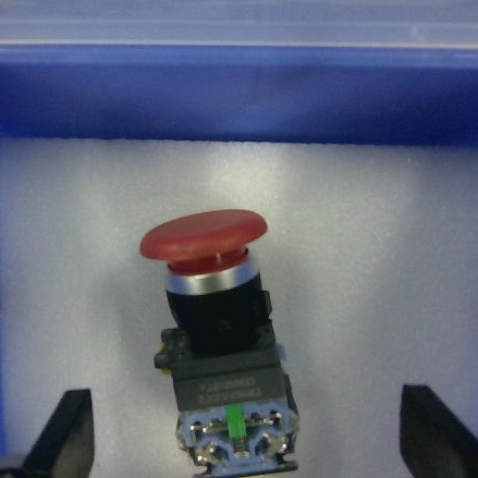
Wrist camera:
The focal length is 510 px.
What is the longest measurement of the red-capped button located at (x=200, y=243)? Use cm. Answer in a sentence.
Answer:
In the real world, the longest dimension of the red-capped button located at (x=200, y=243) is about 3.7 cm.
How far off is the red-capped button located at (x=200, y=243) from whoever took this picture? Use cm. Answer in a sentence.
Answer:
From the viewpoint of this photo, the red-capped button located at (x=200, y=243) is 14.3 cm away.
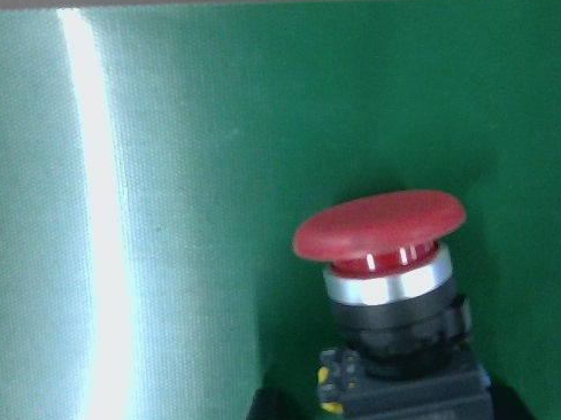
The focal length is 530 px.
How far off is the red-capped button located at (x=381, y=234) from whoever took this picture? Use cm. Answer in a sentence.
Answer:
From the viewpoint of this photo, the red-capped button located at (x=381, y=234) is 11.6 cm away.
